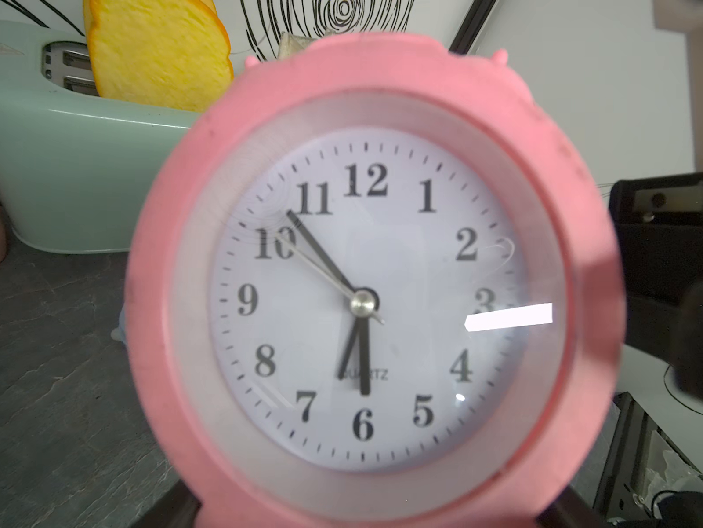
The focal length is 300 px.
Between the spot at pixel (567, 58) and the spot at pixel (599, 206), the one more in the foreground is the spot at pixel (599, 206).
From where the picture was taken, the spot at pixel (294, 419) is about 6.7 cm away.
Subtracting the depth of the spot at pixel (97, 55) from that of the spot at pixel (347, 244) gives -18.1 cm.
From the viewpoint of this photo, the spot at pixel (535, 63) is 56.7 cm away.
